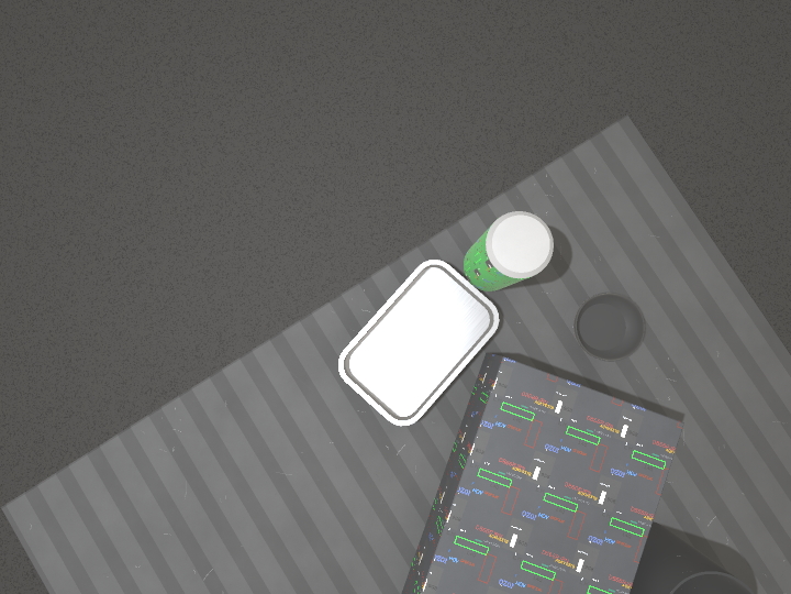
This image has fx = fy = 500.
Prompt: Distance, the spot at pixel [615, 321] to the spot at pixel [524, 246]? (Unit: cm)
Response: 19 cm

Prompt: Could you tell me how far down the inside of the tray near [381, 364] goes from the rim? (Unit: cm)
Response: 2 cm

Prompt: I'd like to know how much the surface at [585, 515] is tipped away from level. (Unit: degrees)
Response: 0°

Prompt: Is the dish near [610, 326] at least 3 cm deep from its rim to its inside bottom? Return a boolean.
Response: false

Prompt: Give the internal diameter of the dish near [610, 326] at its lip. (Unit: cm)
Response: 7 cm

